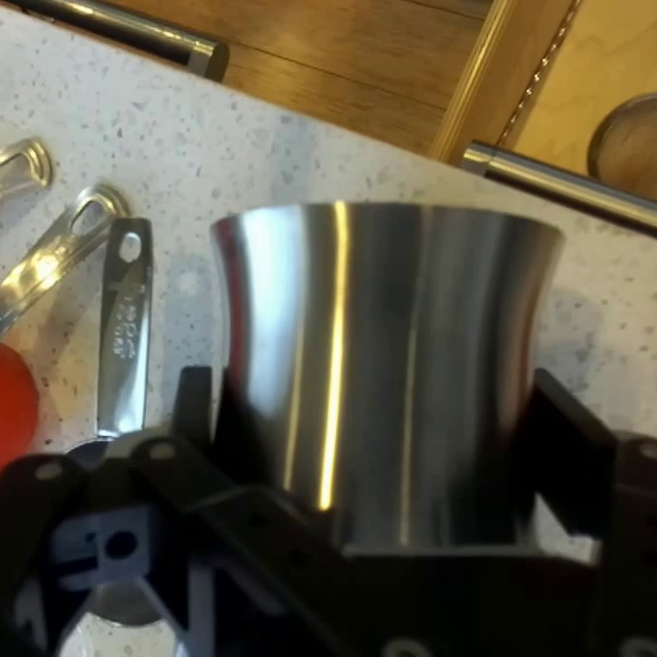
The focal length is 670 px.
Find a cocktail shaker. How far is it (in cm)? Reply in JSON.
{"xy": [378, 293], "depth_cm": 11.8}
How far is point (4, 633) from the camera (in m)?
0.080
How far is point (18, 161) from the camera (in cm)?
24.6
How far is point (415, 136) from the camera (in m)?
1.076
